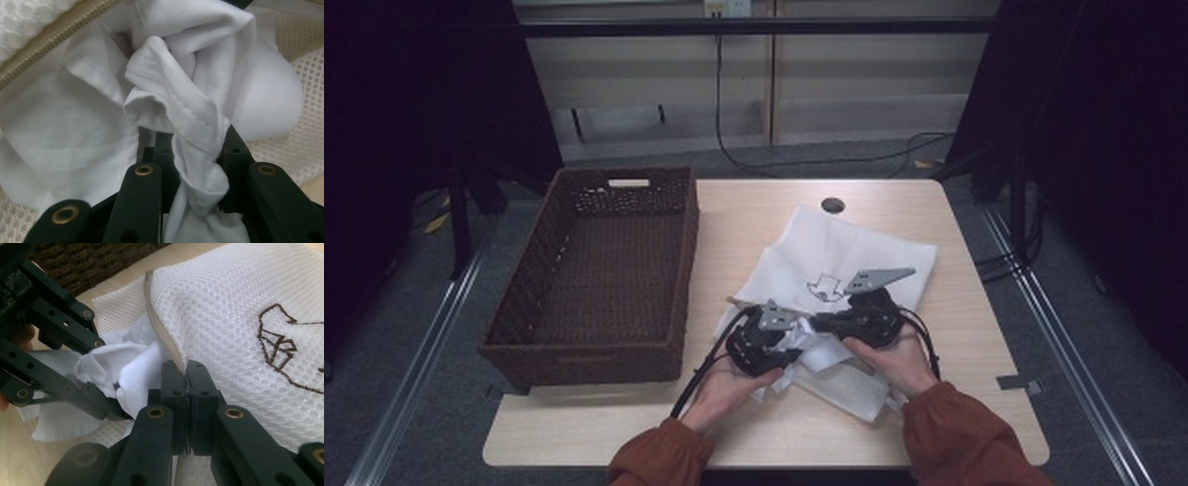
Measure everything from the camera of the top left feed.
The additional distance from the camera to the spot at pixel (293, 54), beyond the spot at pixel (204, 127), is 78 mm.
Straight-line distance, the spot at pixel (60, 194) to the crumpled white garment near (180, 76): 74 mm.
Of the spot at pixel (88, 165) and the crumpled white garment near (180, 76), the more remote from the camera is the spot at pixel (88, 165).
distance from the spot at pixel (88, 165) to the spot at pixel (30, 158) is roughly 23 mm
